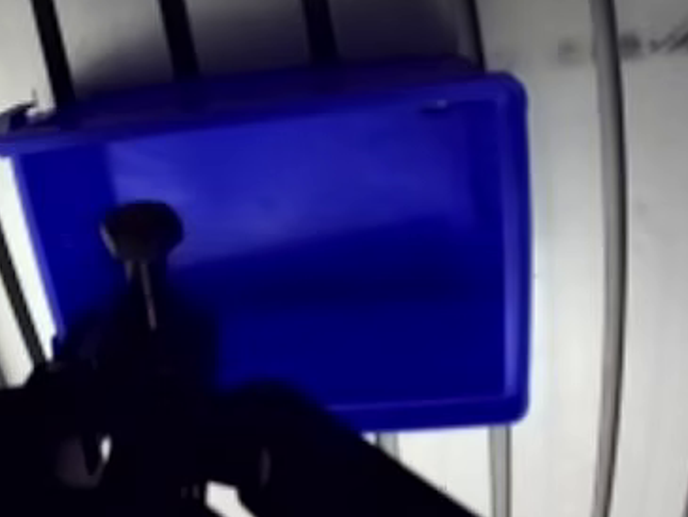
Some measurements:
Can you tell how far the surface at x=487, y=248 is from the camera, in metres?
roughly 0.261 m

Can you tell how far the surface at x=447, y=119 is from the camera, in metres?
roughly 0.248 m

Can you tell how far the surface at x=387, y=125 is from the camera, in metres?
roughly 0.250 m

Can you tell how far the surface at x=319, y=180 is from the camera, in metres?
roughly 0.260 m

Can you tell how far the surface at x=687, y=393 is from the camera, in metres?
roughly 0.290 m

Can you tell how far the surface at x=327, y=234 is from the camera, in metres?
roughly 0.269 m

